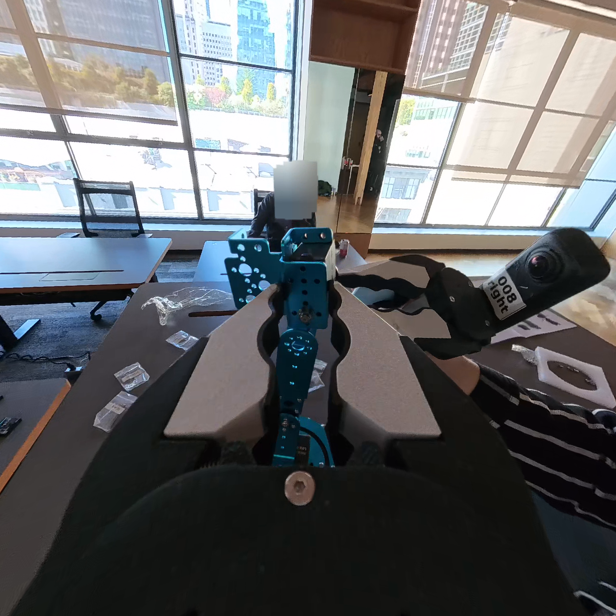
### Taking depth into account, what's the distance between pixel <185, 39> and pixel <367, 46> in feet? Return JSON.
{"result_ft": 5.8}

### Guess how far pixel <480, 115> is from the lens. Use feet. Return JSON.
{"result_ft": 11.2}

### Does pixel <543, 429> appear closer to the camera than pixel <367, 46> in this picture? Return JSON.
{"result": true}

